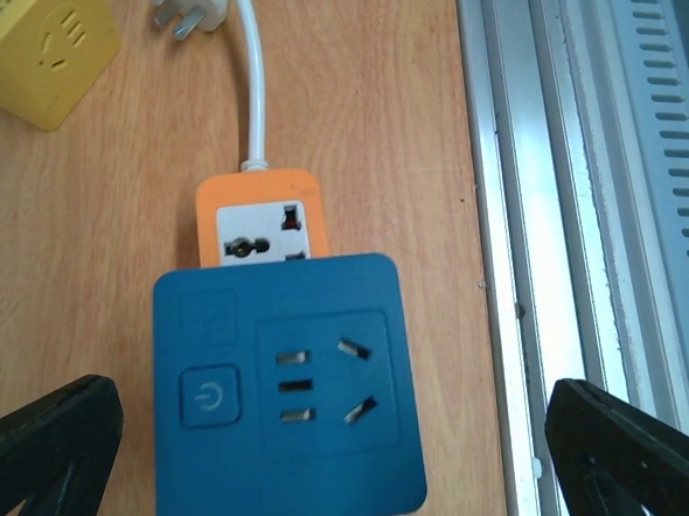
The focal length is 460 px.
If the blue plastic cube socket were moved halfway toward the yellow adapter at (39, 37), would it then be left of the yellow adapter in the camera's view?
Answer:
no
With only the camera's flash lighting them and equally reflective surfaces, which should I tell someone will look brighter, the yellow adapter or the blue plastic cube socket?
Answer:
the blue plastic cube socket
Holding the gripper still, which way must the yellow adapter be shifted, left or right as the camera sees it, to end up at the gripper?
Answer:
right
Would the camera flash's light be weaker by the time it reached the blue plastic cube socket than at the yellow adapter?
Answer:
no
